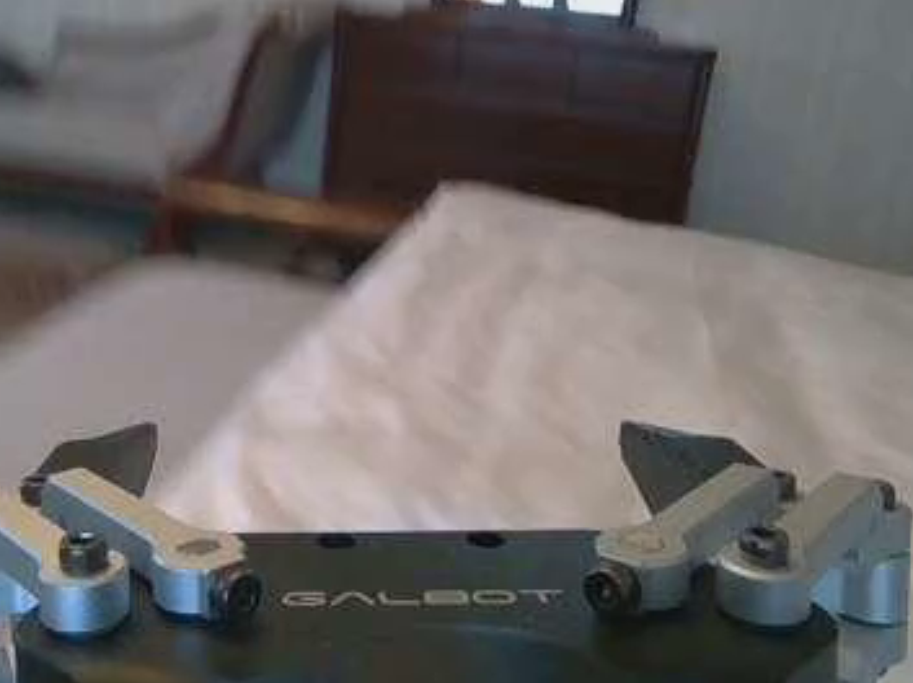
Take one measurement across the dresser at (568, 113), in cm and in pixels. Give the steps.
True size ≈ 113.2 cm
Opposite edges: (332, 98), (701, 123)
Size in pixels = √((701 - 332)² + (123 - 98)²) = 370 px
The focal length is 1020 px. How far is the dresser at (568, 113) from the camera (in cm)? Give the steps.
Distance from the camera = focal length · true size / size in pixels = 1020 · 113.2 / 370 = 312.1 cm
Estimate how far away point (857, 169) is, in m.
3.39
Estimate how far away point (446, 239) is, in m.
1.47
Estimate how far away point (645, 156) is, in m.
3.10
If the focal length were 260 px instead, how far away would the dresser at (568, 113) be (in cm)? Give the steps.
Distance from the camera = focal length · true size / size in pixels = 260 · 113.2 / 370 = 79.5 cm
